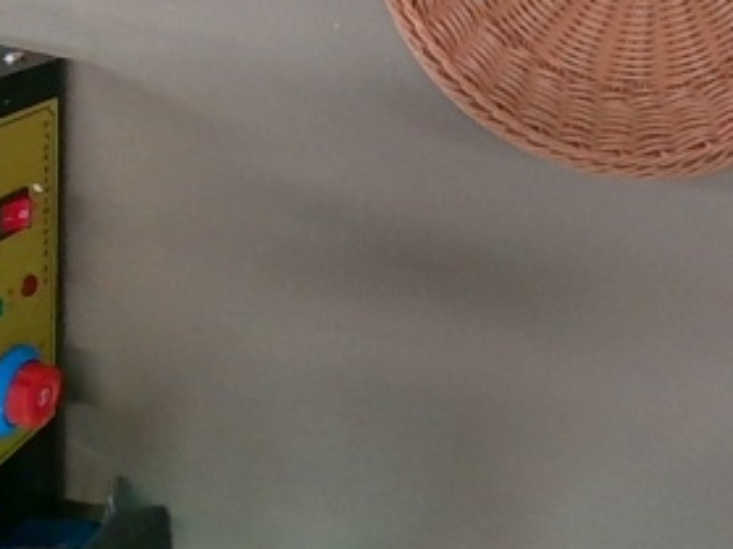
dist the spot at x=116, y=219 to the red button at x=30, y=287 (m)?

0.067m

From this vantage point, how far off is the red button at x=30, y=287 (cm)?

69.3cm

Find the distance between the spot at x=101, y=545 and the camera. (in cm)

14.5cm

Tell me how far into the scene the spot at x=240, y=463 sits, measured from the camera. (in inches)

30.0in

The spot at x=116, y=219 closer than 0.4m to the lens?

nope

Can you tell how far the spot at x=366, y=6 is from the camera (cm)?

60.8cm

